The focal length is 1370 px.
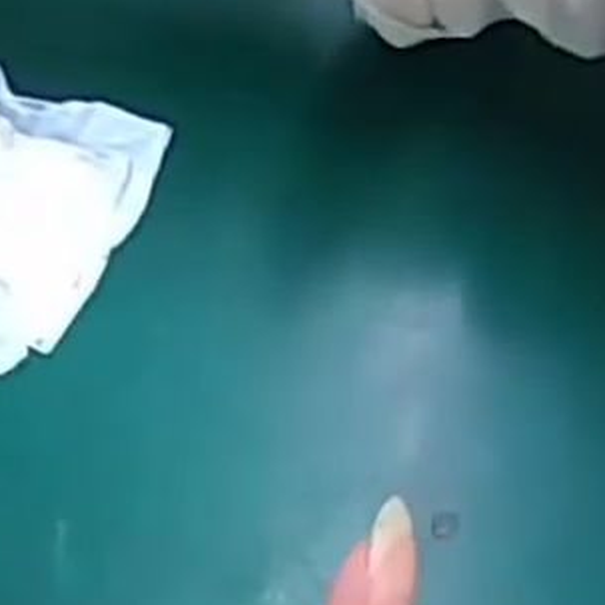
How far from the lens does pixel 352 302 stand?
0.37 m

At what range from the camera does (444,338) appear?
0.36 m

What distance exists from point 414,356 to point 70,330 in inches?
3.60

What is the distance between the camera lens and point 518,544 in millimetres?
333

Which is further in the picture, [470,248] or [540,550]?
[470,248]

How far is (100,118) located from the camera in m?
0.40

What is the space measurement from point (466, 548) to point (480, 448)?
2.8cm

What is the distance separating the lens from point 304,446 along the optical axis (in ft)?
1.14

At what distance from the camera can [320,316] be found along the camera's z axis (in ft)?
1.22

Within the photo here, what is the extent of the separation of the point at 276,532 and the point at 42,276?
9.4cm

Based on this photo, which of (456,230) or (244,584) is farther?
(456,230)

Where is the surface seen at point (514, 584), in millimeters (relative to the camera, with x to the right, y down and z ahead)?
(51, 68, 328)

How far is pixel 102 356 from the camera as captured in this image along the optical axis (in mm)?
363

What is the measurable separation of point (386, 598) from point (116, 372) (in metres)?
0.15

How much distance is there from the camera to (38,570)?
0.33 metres

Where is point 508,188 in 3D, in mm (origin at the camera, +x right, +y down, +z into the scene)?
(57, -32, 380)

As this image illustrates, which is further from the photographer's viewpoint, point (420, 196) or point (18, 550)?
point (420, 196)

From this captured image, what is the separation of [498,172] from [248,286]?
0.08 m

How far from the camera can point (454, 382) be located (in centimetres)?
35.6

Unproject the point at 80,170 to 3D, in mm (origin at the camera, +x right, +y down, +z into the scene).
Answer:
(-61, -37, 381)

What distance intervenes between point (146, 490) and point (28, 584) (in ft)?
0.12
